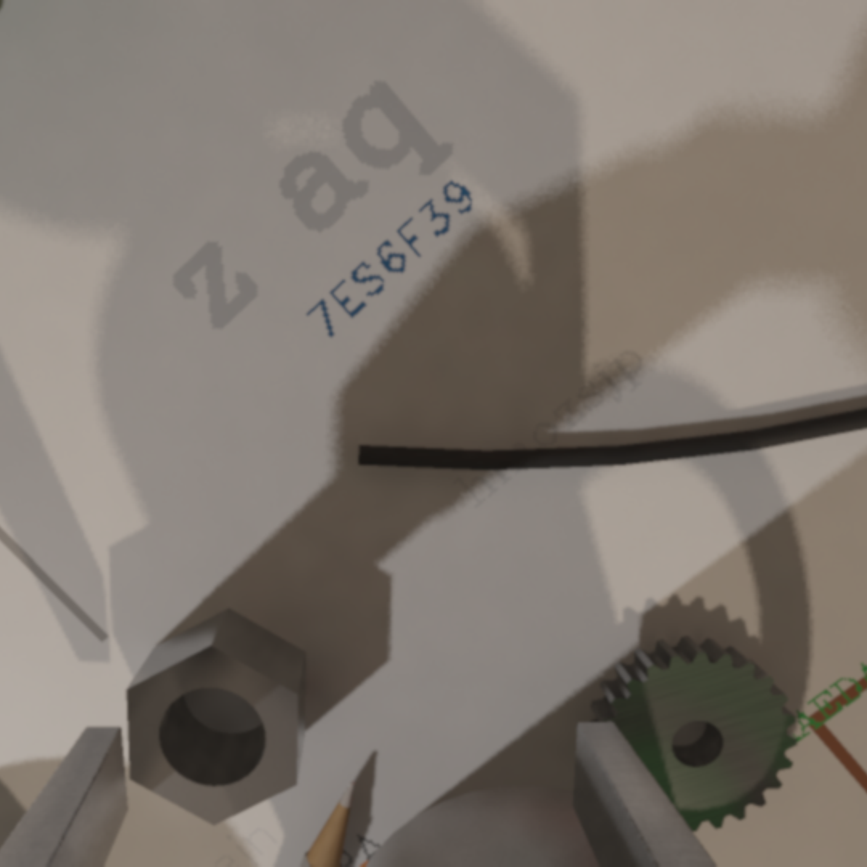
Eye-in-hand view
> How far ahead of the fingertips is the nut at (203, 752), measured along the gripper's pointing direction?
Still 1 cm.
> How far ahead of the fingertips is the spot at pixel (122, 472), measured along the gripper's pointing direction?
Still 2 cm.
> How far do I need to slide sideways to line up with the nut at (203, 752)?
3 cm left, roughly.
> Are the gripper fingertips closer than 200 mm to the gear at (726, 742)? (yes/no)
Yes.
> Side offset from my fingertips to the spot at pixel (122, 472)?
5 cm left, more or less.
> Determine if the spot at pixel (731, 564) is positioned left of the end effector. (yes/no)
No.
